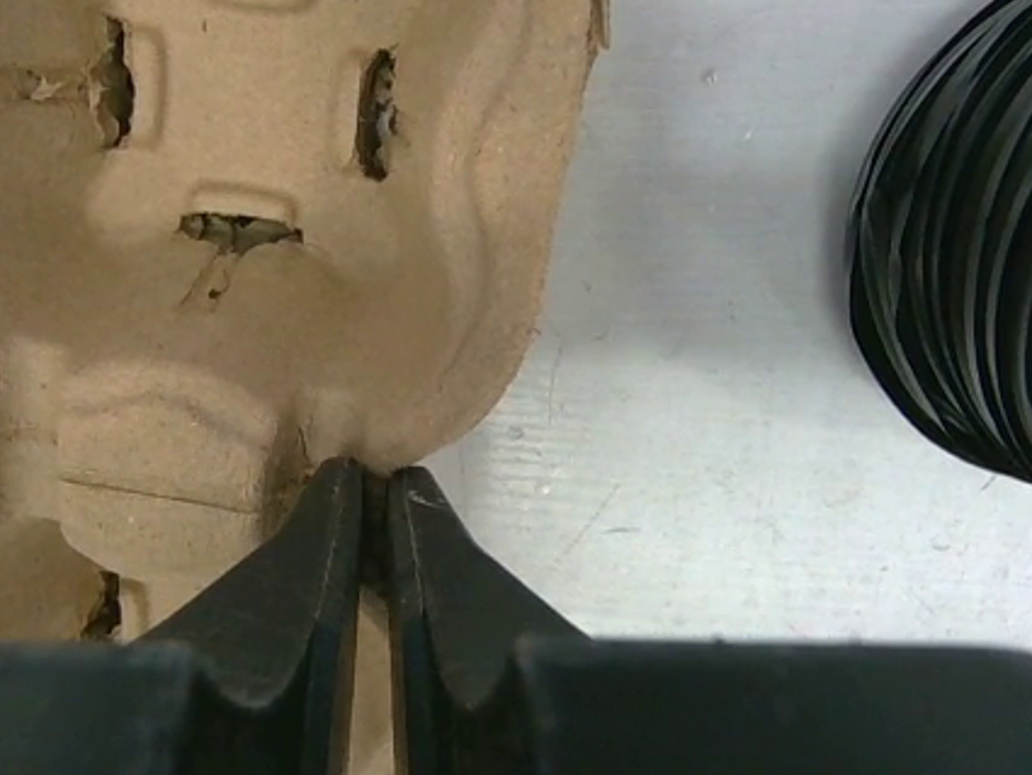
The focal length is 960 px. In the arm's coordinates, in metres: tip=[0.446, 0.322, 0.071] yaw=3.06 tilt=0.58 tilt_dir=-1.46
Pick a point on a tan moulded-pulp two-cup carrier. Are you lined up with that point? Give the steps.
Tan moulded-pulp two-cup carrier: at (193, 76)
Where the gripper would land: (410, 369)
Error right in the image ~ -0.036 m
Error up in the image ~ 0.060 m
Image right, in the arm's axes = (cos(yaw), sin(yaw)) = (cos(3.06), sin(3.06)) = (-0.997, 0.082)
Image up, in the arm's axes = (-sin(yaw), cos(yaw)) = (-0.082, -0.997)
Move = error right * image right + error up * image up = -0.036 * (-0.997, 0.082) + 0.060 * (-0.082, -0.997) = (0.031, -0.063) m
Target = tip + move = (0.446, 0.322) + (0.031, -0.063) = (0.477, 0.259) m
Length of the move = sqrt(0.031**2 + (-0.063)**2) = 0.070 m
Lined up (within 0.02 m)? 0.070 >= 0.02, so no
